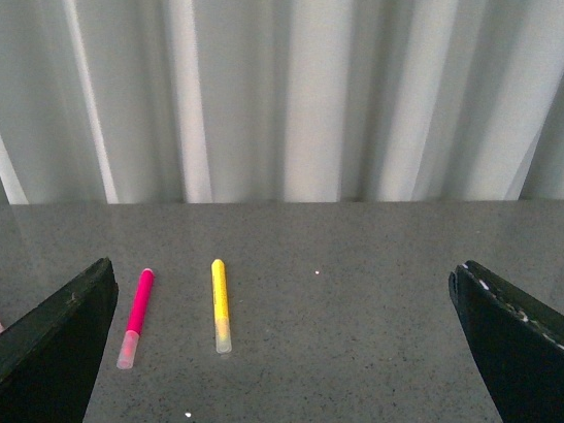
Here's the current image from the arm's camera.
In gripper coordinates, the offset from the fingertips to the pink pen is 0.125 m left, 0.282 m down and 0.221 m forward.
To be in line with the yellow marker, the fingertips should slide 0.034 m left.
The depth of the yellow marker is 0.446 m.
